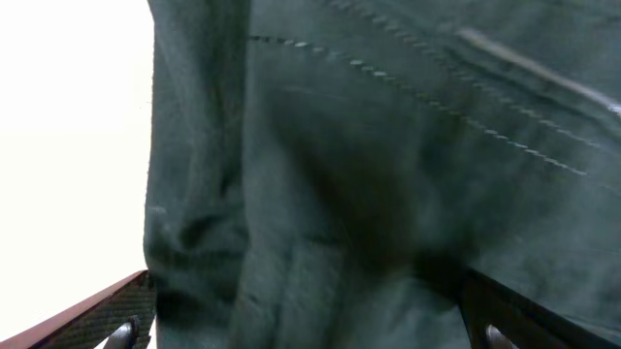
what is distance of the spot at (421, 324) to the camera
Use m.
0.106 m
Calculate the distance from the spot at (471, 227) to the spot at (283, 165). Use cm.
6.4 cm
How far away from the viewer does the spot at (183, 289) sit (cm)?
9.9 cm
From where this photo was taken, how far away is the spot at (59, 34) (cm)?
8.4 cm
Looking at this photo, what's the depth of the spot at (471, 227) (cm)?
10.1 cm
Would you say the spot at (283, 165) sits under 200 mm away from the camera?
yes
